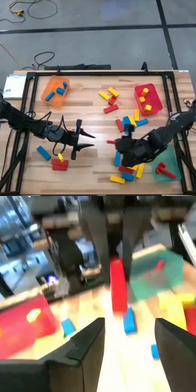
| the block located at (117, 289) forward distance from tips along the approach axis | 5.5 cm |
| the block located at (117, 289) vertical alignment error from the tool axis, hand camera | 0.6 cm up |
